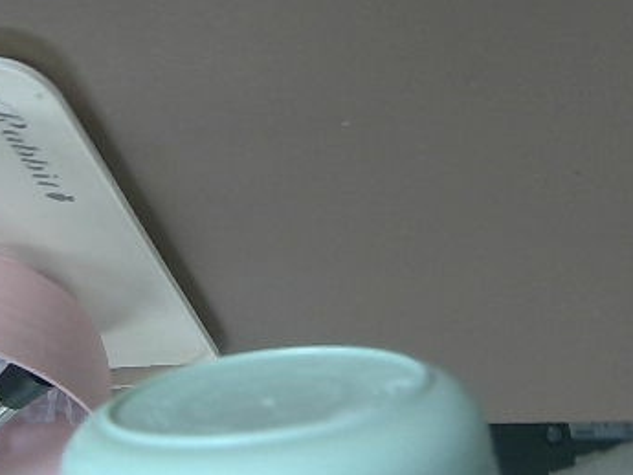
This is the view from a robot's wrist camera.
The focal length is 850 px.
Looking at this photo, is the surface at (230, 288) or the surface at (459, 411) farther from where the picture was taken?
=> the surface at (230, 288)
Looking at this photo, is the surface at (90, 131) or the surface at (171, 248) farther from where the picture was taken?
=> the surface at (171, 248)
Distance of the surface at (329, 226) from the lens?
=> ~51.2 cm
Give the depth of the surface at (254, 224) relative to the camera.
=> ~51.9 cm
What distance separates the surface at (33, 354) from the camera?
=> ~49.1 cm
